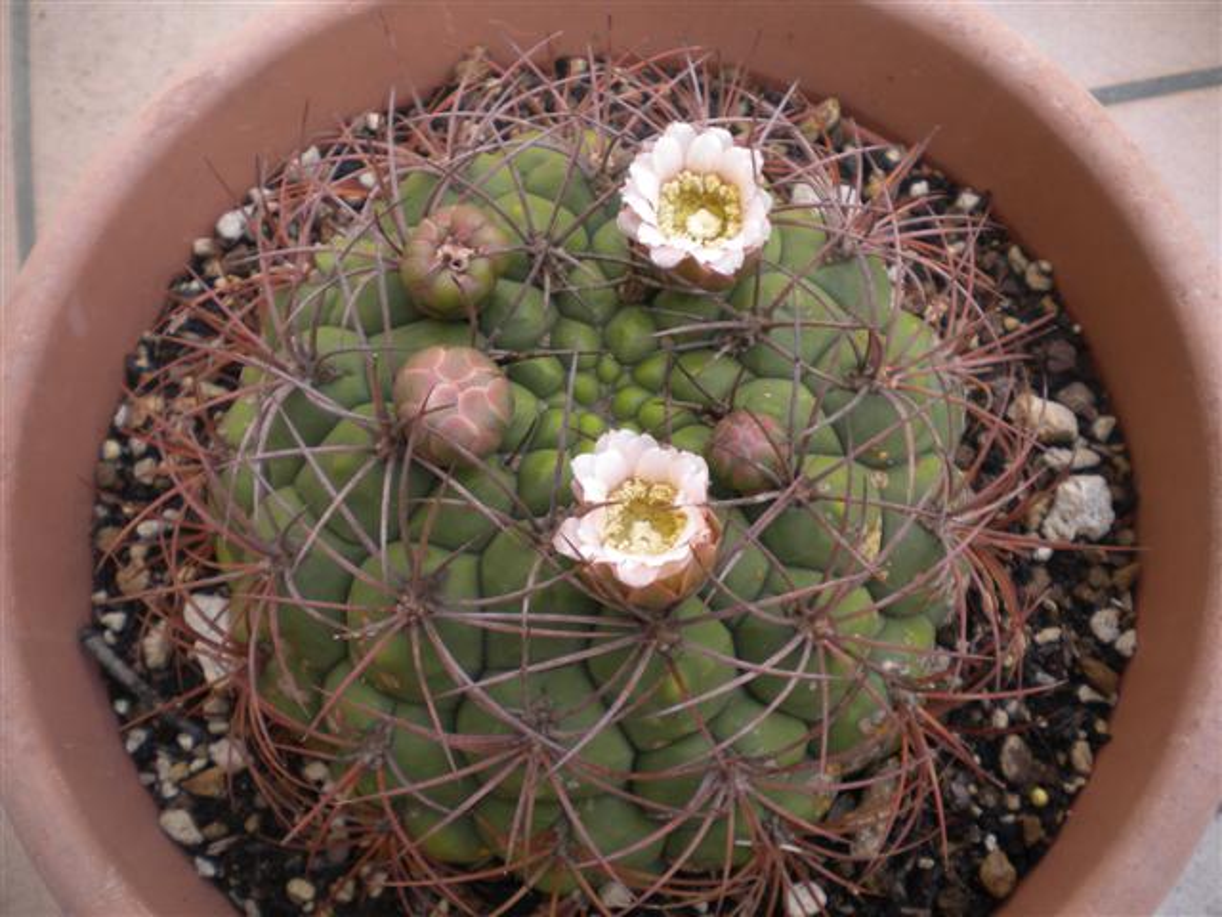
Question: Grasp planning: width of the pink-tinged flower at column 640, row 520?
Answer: The span of the pink-tinged flower at column 640, row 520 from edge to edge is 1.4 inches.

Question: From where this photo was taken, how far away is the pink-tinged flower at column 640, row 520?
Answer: In camera coordinates, the pink-tinged flower at column 640, row 520 has a depth of 13.4 inches.

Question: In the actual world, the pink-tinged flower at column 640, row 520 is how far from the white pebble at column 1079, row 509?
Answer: As the crow flies, the pink-tinged flower at column 640, row 520 to the white pebble at column 1079, row 509 is 7.0 inches.

